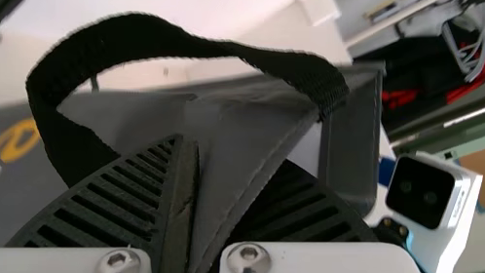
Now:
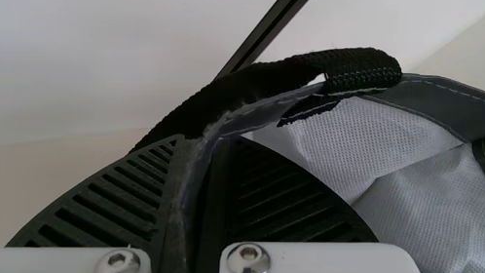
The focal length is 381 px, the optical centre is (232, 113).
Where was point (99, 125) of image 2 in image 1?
out of view
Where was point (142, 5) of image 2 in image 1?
out of view
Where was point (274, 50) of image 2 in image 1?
out of view
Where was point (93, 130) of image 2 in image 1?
out of view
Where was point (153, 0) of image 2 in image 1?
out of view
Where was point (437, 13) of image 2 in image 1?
out of view
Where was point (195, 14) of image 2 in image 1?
out of view
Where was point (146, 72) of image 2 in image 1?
out of view
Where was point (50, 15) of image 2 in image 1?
out of view
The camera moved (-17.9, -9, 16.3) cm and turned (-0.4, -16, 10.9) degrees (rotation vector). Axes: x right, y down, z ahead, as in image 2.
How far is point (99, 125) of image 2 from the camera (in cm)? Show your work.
Same point in image 1: out of view, so can't triangulate
Depth by eye ≈ 42.1 cm
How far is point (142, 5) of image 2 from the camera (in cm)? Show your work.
Same point in image 1: out of view, so can't triangulate
Depth by eye ≈ 29.2 cm
